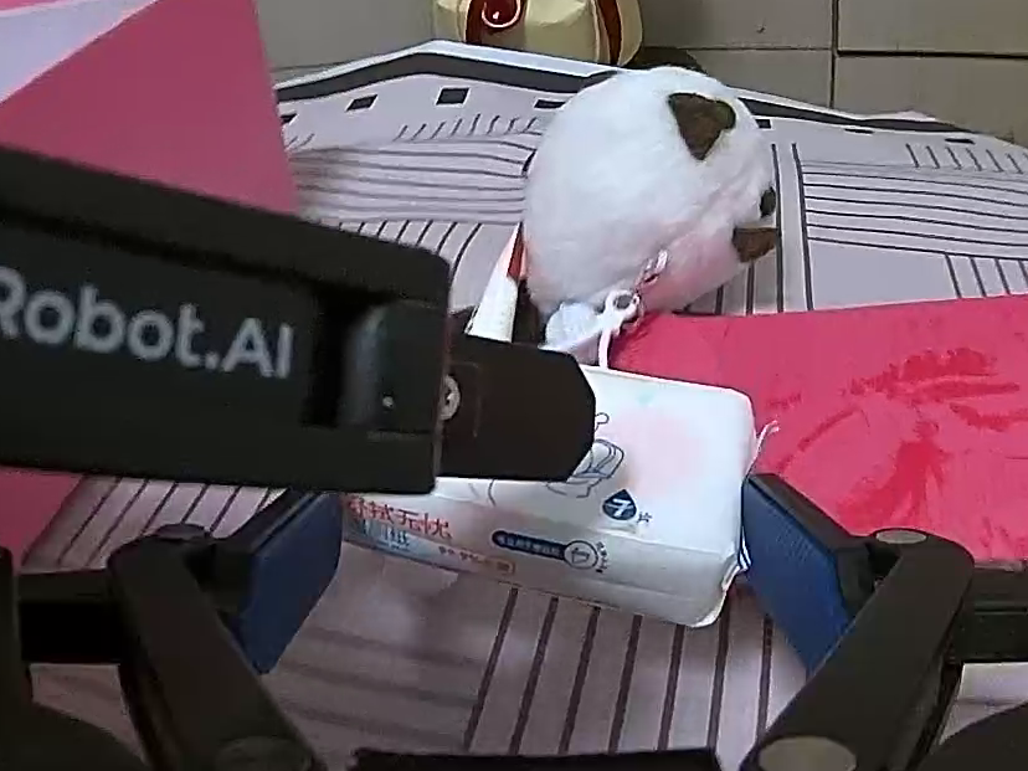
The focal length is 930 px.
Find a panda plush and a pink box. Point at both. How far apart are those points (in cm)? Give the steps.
Panda plush: at (651, 194), depth ≈ 25.4 cm
Pink box: at (134, 65), depth ≈ 26.6 cm
Offset across the image ≈ 16.3 cm
Depth offset = 26.6 - 25.4 = 1.2 cm
Straight-line distance = √(offset across the image² + depth offset²) = √(16.3² + 1.2²) = 16.3 cm
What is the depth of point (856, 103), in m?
1.008
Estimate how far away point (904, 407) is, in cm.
21.1
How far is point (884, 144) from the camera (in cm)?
42.1
